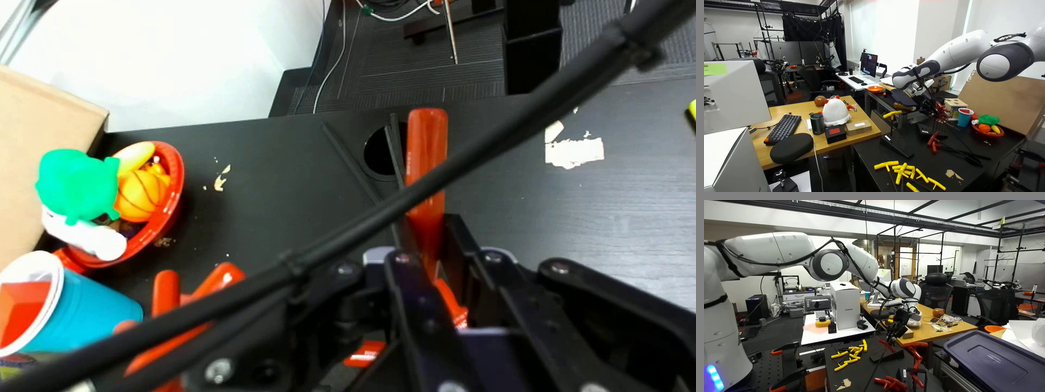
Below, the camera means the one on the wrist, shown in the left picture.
Q1. Would you say the surface at 334,211 lies more than 570 mm from where the camera is? Reply YES or NO.
A1. NO

Q2. Where along the depth axis is the handle near 428,139, counting from the camera? [mm]
A2. 156 mm

Q3. Please give distance of the surface at 261,250 from the handle near 428,139. [mm]
A3. 342 mm

Q4. Can you tell how far the surface at 468,291 is from the camera? [mm]
A4. 131 mm

Q5. what depth is the surface at 261,250 at
[mm]
A5. 459 mm

Q6. From this vantage point, how far off is the surface at 386,80? [mm]
A6. 1540 mm

Q7. So how far away from us is the surface at 320,108 in this picture? [mm]
A7. 1604 mm

